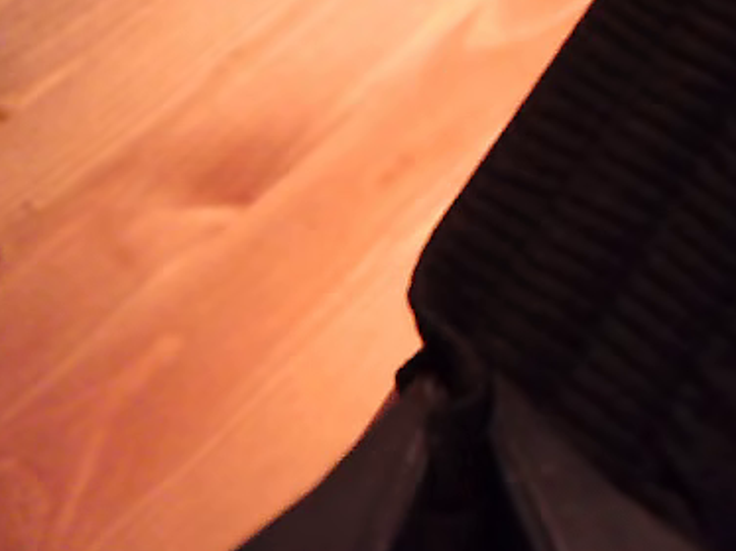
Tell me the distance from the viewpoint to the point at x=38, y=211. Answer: 29.7 centimetres
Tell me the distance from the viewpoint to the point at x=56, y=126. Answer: 31.0 centimetres
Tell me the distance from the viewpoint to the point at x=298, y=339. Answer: 25.2 centimetres
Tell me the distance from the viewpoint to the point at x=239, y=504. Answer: 23.9 centimetres
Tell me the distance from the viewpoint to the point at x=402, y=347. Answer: 24.3 centimetres
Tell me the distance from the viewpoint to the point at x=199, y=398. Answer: 25.4 centimetres
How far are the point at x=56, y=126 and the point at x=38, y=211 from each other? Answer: 3.2 centimetres
